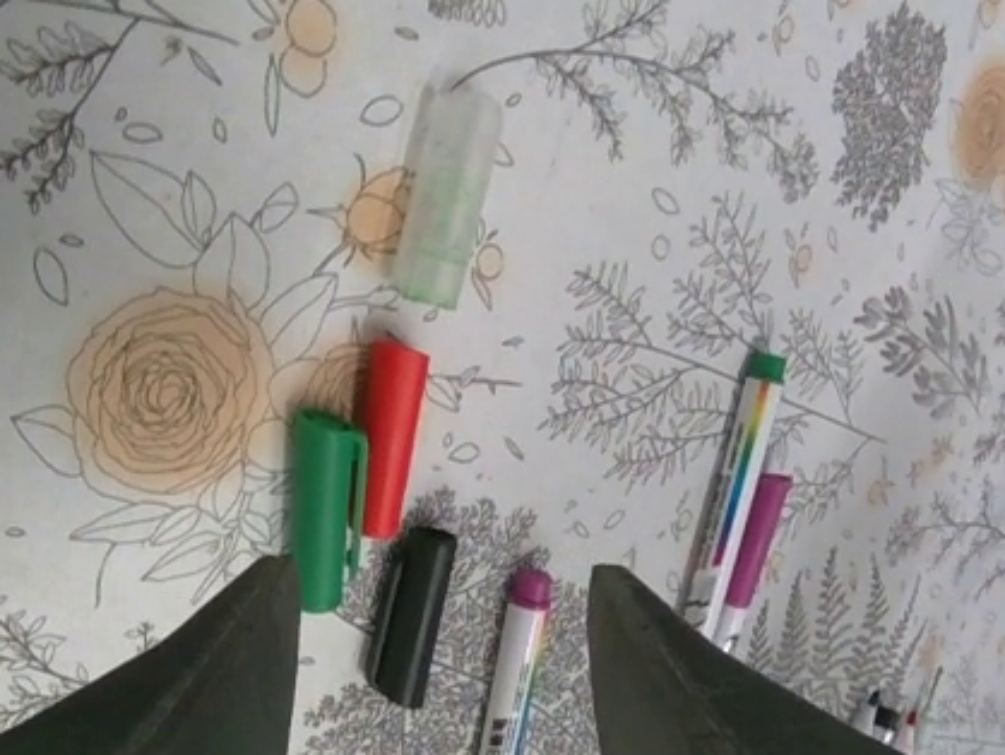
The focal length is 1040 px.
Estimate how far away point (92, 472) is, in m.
0.186
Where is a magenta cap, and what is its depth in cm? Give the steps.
Pixel: (775, 484)
Edges: (733, 607), (778, 475)
Span in pixels = sqrt((778 - 733)^2 + (607 - 475)^2) = 139 px
Real span ≈ 4.2 cm
Distance from the camera = focal length * real span / span in pixels = 1040 * 4.2 / 139 = 31.4 cm
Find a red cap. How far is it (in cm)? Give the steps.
Pixel: (397, 369)
Edges: (368, 534), (402, 345)
Span in pixels = sqrt((402 - 368)^2 + (534 - 345)^2) = 192 px
Real span ≈ 4.0 cm
Distance from the camera = focal length * real span / span in pixels = 1040 * 4.0 / 192 = 21.7 cm
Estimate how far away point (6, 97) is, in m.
0.159
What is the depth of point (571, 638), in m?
0.283
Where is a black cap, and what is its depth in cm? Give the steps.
Pixel: (426, 549)
Edges: (391, 698), (429, 527)
Span in pixels = sqrt((429 - 391)^2 + (698 - 527)^2) = 175 px
Real span ≈ 4.0 cm
Distance from the camera = focal length * real span / span in pixels = 1040 * 4.0 / 175 = 23.8 cm
